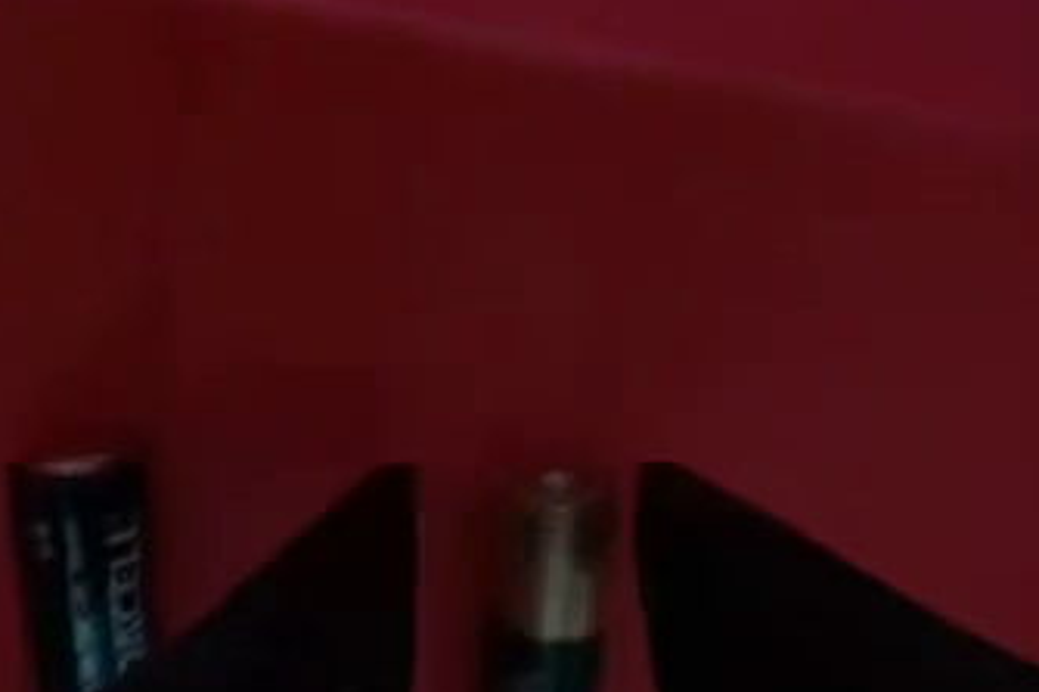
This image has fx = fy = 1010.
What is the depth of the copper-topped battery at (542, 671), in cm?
11.8
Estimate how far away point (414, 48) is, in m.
0.11
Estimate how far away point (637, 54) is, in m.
0.11
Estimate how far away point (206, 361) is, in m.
0.11
